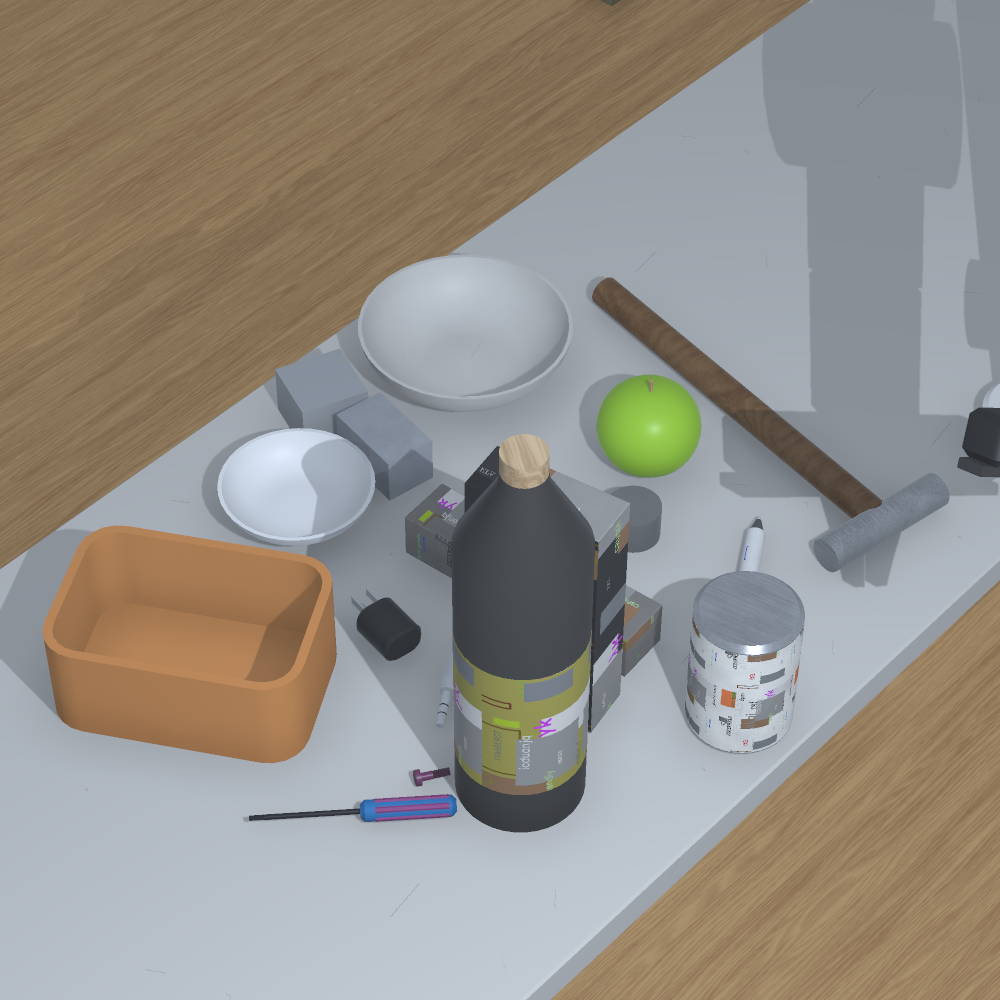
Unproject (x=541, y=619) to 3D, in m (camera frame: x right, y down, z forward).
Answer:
(0.025, 0.072, 1.656)

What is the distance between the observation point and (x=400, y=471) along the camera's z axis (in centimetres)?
200.5

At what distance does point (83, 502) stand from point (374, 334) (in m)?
1.194

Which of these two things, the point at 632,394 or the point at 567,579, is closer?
the point at 567,579

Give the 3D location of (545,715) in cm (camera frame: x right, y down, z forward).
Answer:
(2.9, 13.6, 172.3)

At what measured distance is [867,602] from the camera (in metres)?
1.949

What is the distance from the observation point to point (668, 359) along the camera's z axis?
2.104 m

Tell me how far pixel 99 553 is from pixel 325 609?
6.79 inches

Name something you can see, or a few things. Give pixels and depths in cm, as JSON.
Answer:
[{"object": "block", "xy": [388, 444], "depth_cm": 200.5}, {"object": "hammer", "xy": [781, 438], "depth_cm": 203.2}]

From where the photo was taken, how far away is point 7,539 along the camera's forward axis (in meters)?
3.185

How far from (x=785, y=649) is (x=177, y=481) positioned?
506 mm

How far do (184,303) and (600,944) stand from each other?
185.0cm

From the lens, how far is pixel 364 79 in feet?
12.467

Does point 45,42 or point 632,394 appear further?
point 45,42

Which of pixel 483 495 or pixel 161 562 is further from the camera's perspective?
pixel 161 562

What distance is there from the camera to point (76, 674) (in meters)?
1.821

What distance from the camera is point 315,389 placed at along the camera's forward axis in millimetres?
2040

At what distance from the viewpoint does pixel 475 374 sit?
2107 millimetres
